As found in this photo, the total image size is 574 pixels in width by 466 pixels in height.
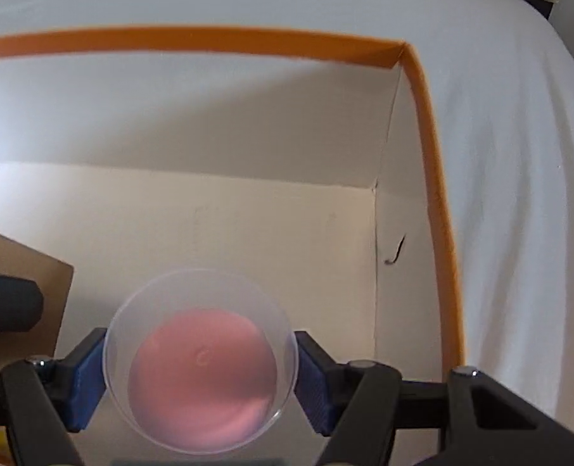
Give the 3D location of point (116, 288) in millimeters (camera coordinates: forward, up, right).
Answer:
(248, -31, -94)

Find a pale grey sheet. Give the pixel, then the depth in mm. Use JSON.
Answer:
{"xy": [557, 180], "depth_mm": 318}

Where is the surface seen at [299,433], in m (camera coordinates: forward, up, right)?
(0.193, -0.087, 0.008)

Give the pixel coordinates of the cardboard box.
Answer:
(0, 269)

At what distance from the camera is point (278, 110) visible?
0.251 meters

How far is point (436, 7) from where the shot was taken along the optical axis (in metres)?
0.462

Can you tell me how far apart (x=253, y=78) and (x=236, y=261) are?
0.101m

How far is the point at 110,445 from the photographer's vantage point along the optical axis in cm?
18.3

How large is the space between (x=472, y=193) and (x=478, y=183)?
0.041ft

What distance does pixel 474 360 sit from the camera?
23.3 centimetres

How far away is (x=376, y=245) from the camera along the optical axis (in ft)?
0.895

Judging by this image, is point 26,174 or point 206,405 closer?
point 206,405

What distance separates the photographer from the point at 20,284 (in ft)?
0.447

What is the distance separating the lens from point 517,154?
1.081 feet

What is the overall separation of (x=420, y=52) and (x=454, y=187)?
0.165m

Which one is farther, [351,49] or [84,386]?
[351,49]

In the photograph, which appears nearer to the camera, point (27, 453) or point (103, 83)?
point (27, 453)

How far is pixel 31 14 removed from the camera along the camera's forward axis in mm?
423

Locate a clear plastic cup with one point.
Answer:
(201,358)

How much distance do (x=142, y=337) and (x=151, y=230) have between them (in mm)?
158
